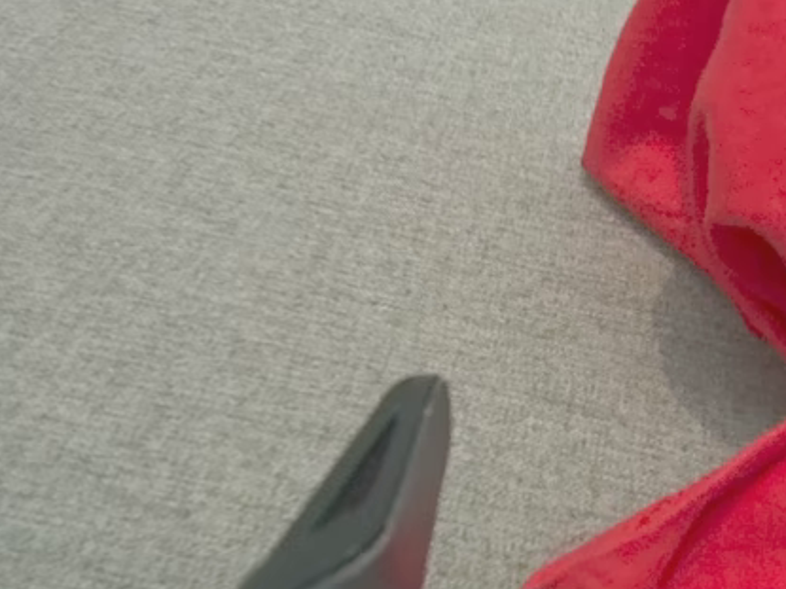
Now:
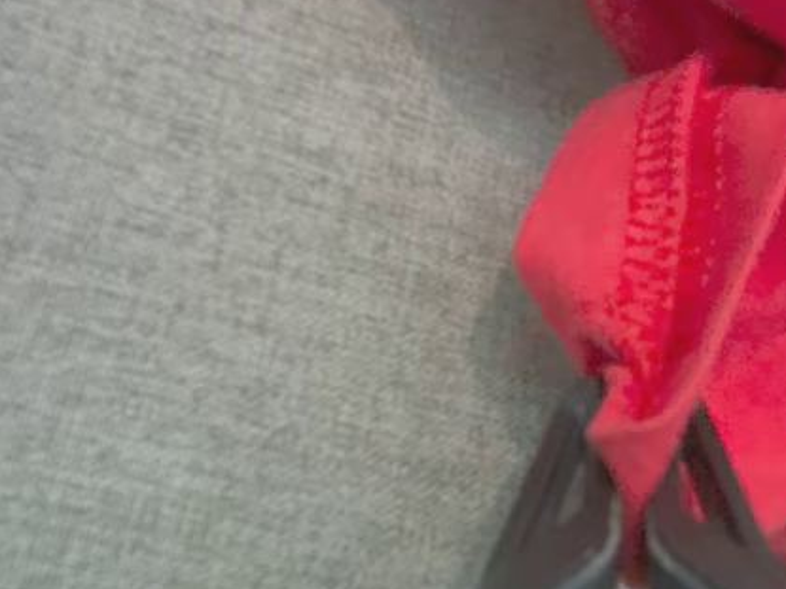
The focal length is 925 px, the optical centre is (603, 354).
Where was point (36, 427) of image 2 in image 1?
out of view
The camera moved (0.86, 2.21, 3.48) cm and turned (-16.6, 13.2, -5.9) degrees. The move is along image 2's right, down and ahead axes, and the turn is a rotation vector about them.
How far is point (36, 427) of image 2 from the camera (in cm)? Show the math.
Same point in image 1: out of view, so can't triangulate
Estimated depth ≈ 9.3 cm
